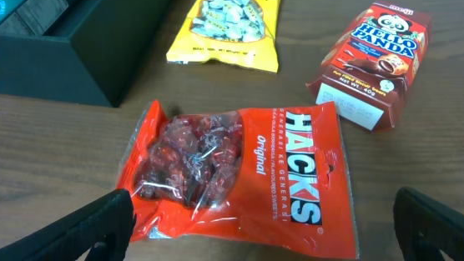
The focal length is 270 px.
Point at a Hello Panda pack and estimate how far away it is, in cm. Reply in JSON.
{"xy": [372, 61], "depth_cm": 23.3}
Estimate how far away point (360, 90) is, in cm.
21.4
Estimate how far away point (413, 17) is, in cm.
27.1
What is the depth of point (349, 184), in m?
0.191
